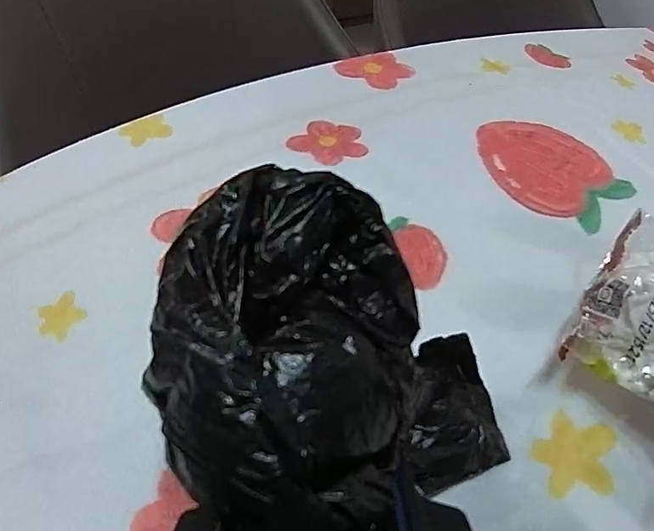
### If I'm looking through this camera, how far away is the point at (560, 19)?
About 30.6 inches.

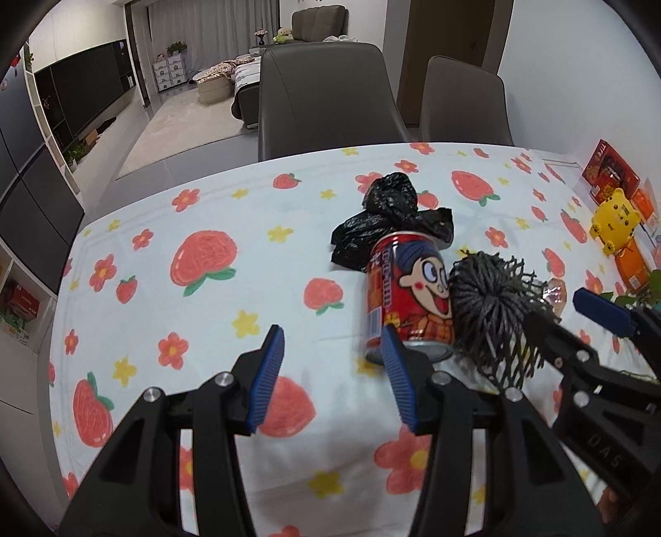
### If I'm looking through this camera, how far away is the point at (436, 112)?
About 27.4 inches.

